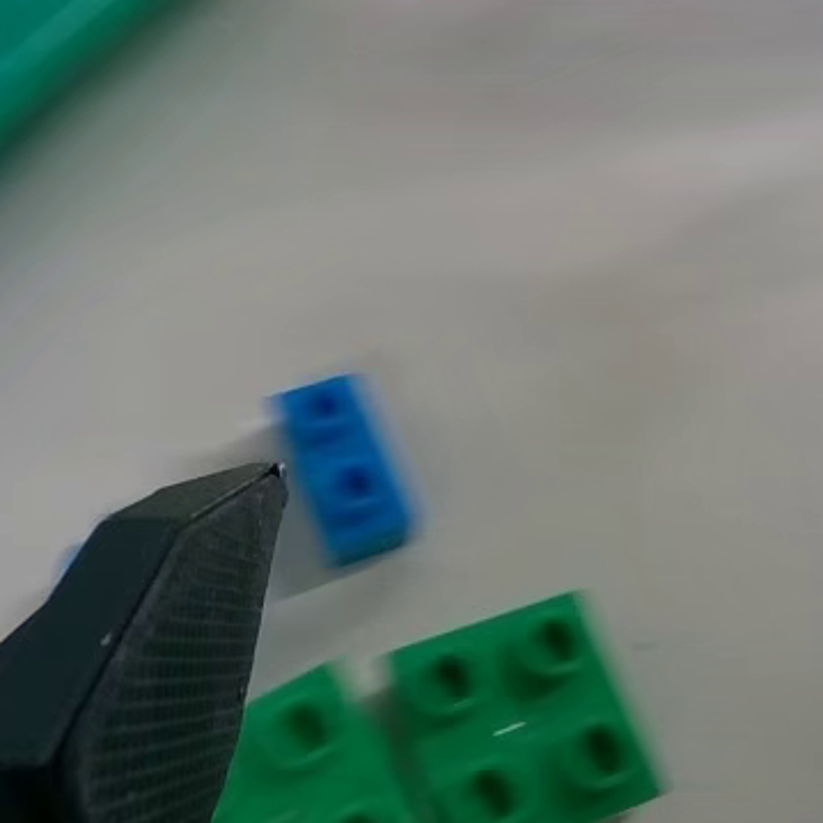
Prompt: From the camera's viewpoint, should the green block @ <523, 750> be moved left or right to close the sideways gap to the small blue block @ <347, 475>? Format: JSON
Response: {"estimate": "left"}

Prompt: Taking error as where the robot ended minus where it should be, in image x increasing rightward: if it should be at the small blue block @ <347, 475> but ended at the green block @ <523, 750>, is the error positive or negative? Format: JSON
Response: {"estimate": "positive"}

